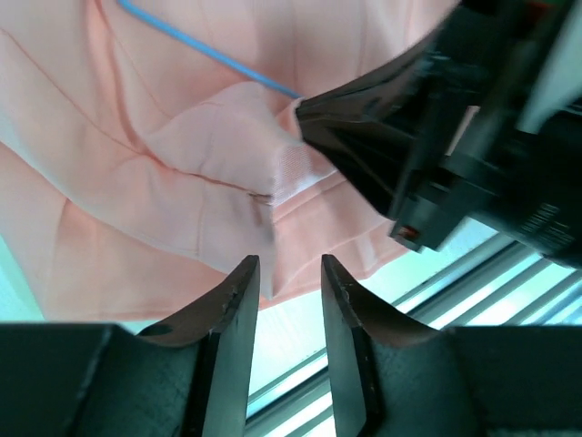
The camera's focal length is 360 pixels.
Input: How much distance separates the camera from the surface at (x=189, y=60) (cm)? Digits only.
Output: 21.2
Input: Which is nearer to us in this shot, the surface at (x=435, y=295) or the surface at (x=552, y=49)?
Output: surface at (x=552, y=49)
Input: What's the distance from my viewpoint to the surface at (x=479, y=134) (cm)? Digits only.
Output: 10.5
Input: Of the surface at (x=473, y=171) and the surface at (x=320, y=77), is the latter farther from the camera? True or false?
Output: True.
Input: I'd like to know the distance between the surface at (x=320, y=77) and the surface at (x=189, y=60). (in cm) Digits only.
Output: 8.2
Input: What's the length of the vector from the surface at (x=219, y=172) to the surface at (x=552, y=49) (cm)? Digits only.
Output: 16.8
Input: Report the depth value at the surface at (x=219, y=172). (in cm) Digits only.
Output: 21.4
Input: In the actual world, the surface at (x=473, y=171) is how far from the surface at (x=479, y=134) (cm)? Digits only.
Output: 1.3
